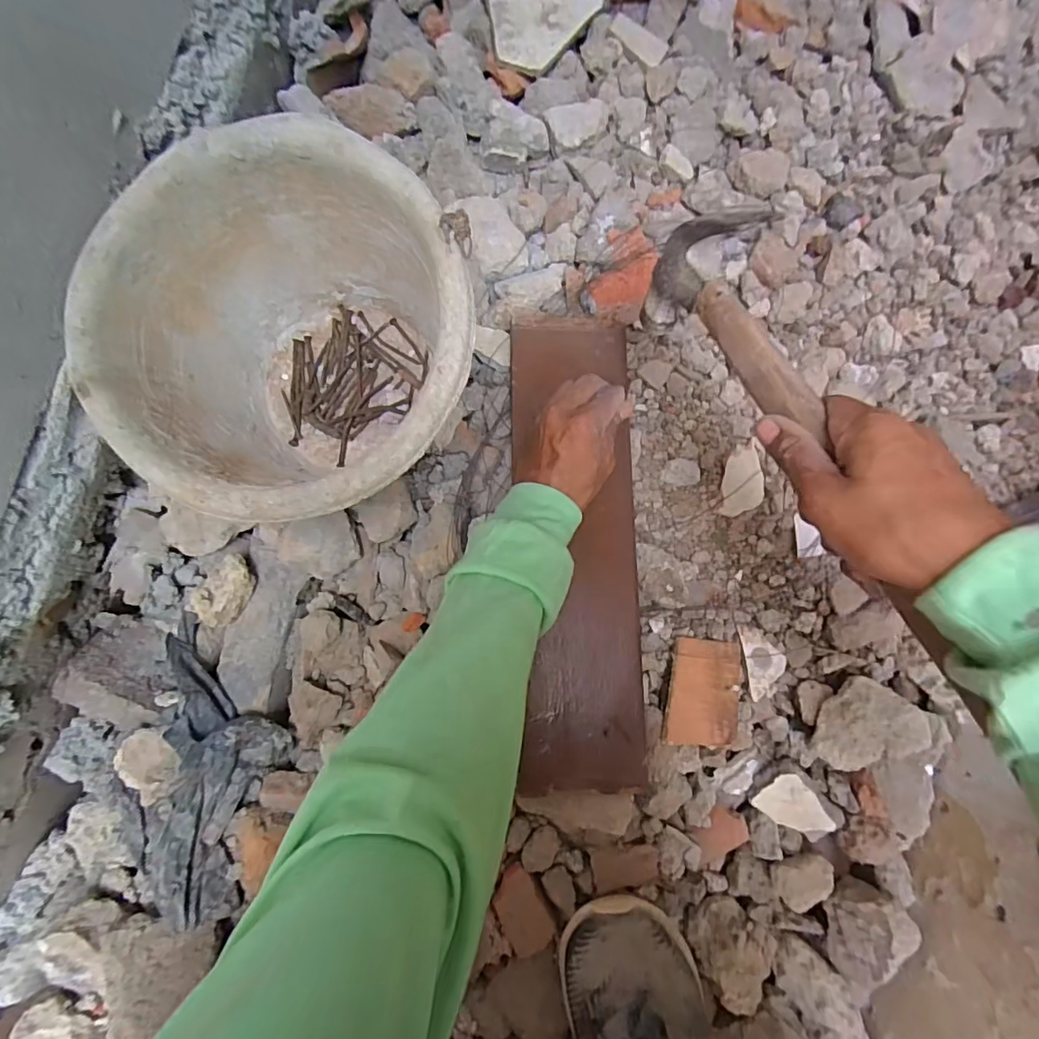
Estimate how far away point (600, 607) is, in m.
0.43
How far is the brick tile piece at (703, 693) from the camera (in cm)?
45.8
